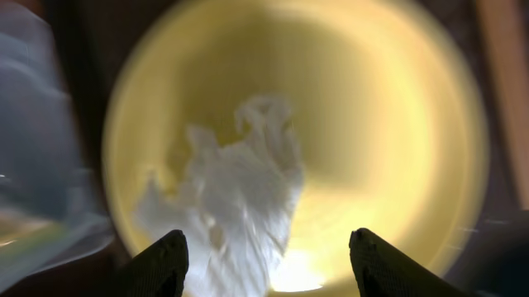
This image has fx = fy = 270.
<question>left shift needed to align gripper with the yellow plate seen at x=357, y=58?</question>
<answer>no</answer>
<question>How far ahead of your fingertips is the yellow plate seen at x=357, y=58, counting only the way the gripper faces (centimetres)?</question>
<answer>It's 8.2 cm.</answer>
